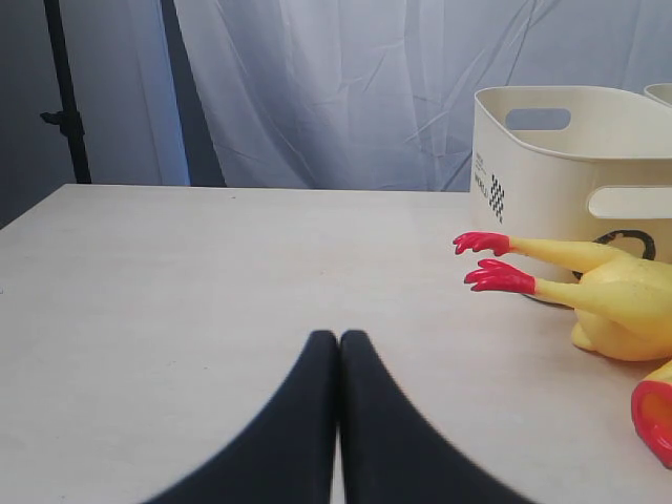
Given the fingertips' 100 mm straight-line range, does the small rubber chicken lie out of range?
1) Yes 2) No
1
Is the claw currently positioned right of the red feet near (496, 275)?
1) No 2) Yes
1
